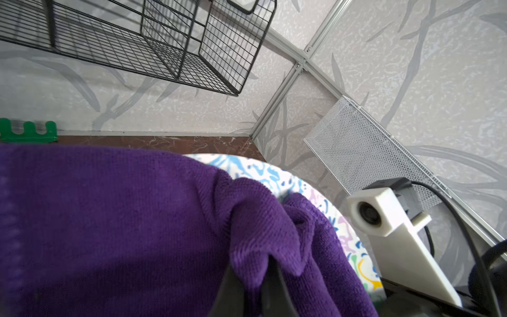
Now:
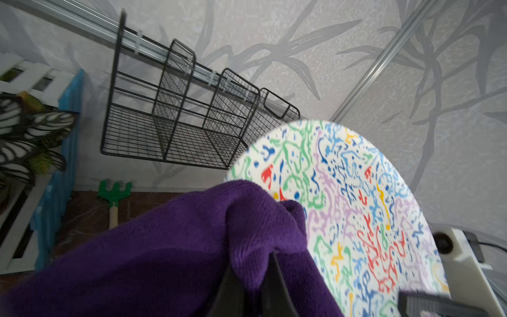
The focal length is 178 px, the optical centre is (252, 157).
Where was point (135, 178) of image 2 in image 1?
[60, 118]
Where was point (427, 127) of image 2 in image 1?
[416, 41]
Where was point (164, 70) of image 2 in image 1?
out of view
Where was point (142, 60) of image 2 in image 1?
out of view
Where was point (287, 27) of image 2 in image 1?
out of view
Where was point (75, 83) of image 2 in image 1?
out of view
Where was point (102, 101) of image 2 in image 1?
out of view
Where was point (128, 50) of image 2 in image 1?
out of view
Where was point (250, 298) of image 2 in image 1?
on the gripper
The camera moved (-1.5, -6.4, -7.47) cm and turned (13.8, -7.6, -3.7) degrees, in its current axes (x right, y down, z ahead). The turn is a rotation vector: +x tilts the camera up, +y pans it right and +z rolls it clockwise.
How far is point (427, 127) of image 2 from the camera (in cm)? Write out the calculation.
Match in image 1: (416, 41)
Lens distortion: small, but non-square pixels can throw off triangulation
Depth by eye ≈ 56.2 cm
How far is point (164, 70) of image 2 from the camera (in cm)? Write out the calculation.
Match in image 1: out of view, so can't triangulate
Depth by eye ≈ 37.1 cm
